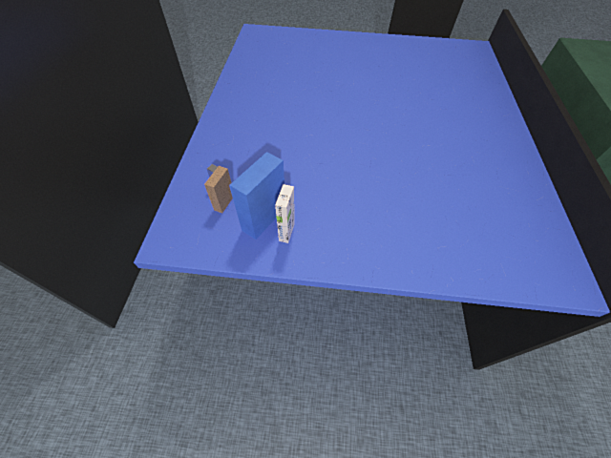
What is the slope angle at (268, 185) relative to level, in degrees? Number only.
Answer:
90
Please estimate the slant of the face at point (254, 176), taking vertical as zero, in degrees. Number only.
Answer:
90
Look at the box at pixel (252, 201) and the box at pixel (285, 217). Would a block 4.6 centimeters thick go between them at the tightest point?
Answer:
No.
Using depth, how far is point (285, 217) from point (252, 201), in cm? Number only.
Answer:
7.4
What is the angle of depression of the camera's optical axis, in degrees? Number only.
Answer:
56
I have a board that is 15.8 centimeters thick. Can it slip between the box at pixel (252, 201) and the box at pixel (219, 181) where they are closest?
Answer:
No.
